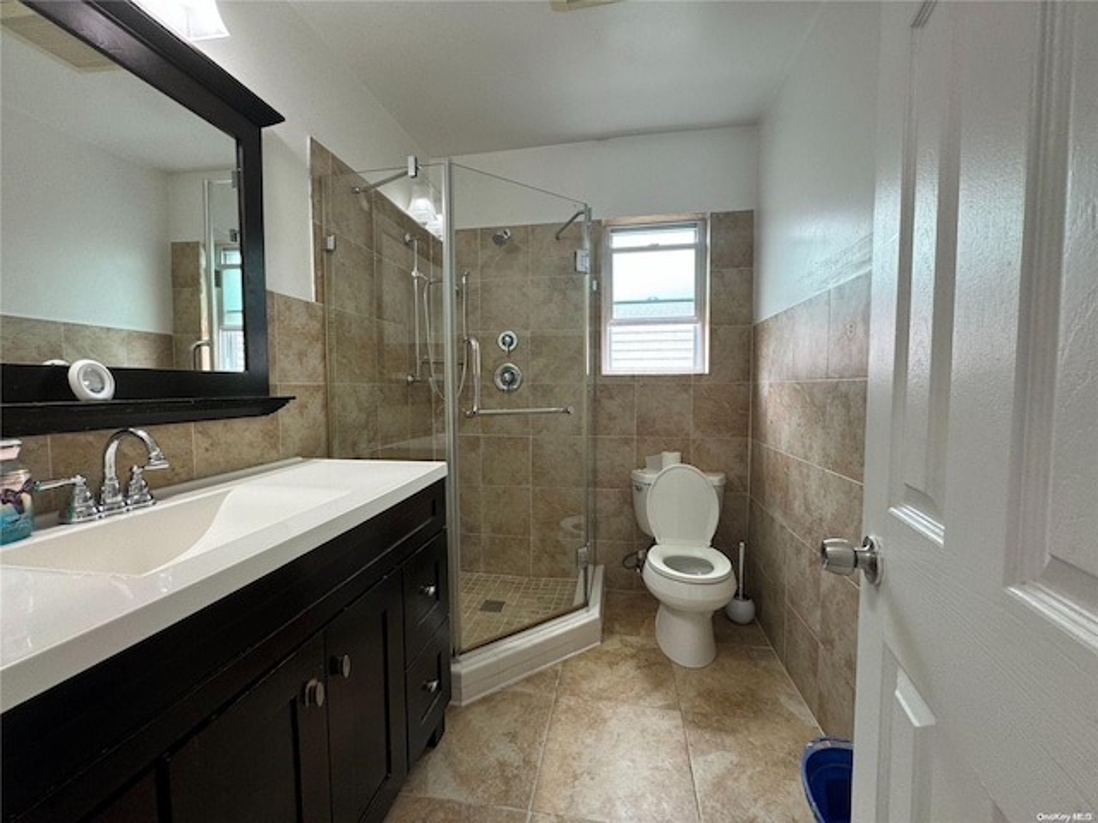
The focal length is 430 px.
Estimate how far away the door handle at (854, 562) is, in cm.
62.5
